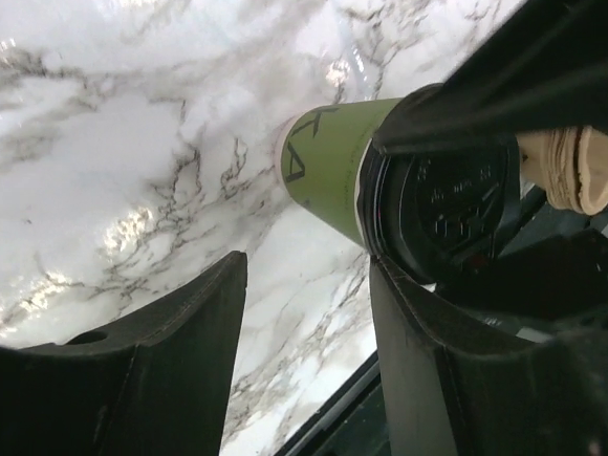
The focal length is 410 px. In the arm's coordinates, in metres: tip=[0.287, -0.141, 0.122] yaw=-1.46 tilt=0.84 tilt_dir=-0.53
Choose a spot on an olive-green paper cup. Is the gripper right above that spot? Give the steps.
Olive-green paper cup: at (323, 144)
Spot straight below the gripper: (209, 206)
Error right in the image ≈ 0.034 m
Error up in the image ≈ 0.038 m
Image right, in the arm's axes = (cos(yaw), sin(yaw)) = (cos(-1.46), sin(-1.46)) = (0.111, -0.994)
Image up, in the arm's axes = (-sin(yaw), cos(yaw)) = (0.994, 0.111)
Move = error right · image right + error up · image up = 0.034 · (0.111, -0.994) + 0.038 · (0.994, 0.111) = (0.042, -0.030) m
Goal = tip + move = (0.287, -0.141) + (0.042, -0.030) = (0.329, -0.171) m
Distance to move = √(0.042² + (-0.030)²) = 0.052 m
Lined up (within 0.02 m)? 0.052 ≥ 0.02, so no
